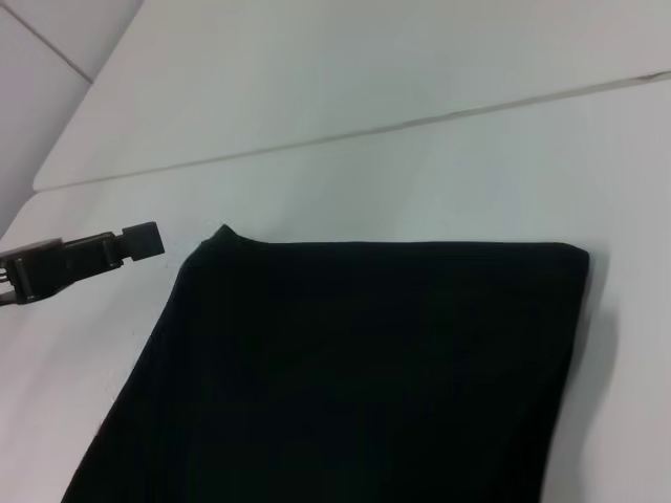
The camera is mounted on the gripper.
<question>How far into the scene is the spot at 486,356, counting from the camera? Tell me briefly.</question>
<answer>Depth: 286 millimeters.</answer>
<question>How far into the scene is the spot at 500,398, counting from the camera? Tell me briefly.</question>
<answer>Depth: 271 millimeters.</answer>
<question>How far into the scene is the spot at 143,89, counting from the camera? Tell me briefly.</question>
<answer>Depth: 746 millimeters.</answer>
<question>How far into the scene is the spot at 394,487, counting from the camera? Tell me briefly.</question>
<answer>Depth: 272 millimeters.</answer>
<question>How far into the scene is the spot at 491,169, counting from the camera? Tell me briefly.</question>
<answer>Depth: 358 millimeters.</answer>
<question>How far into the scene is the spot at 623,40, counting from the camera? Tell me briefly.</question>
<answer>Depth: 352 millimeters.</answer>
